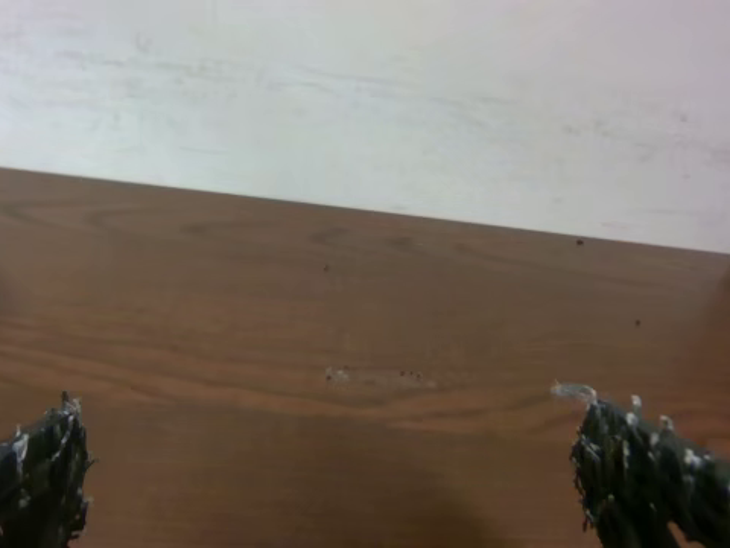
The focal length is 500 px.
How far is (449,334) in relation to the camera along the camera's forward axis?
1.386 ft

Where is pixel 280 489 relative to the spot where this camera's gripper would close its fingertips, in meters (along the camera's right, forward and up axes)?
(-0.038, 0.173, -0.084)

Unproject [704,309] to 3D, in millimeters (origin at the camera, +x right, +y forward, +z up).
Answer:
(354, 546, -37)

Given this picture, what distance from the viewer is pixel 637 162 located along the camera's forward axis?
24.02 inches

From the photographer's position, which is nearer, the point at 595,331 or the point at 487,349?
the point at 487,349

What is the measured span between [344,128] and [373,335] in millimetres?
267

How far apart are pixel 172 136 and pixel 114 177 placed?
0.300ft

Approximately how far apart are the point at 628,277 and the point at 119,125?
23.65 inches

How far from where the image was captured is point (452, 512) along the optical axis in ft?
0.909

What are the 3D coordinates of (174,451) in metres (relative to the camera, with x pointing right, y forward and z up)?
(-0.110, 0.274, -0.102)

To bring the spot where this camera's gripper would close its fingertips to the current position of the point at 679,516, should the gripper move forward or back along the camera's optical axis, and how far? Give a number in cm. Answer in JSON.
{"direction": "back", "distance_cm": 2.5}

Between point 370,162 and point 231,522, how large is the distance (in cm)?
43.0

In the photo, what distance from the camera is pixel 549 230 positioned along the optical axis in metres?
0.646

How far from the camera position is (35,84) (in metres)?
0.507

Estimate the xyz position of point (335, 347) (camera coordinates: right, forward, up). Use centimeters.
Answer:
(-2.4, 38.1, -5.7)

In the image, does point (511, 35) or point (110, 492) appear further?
point (511, 35)

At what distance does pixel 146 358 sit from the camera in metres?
0.332

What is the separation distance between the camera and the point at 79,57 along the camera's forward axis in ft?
1.632

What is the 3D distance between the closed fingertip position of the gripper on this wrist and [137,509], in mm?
200

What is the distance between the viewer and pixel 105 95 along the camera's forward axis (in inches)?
20.40

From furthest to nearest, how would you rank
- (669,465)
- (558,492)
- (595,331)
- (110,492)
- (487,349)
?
(595,331), (487,349), (558,492), (110,492), (669,465)

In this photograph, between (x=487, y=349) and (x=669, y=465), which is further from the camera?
(x=487, y=349)

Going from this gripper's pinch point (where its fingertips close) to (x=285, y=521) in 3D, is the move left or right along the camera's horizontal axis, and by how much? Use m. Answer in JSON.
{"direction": "left", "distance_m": 0.033}

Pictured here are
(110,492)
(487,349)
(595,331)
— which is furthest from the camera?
(595,331)

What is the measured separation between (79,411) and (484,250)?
1.444 ft

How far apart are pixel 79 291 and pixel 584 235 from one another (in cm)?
58.2

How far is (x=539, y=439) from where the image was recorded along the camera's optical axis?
33.7 cm
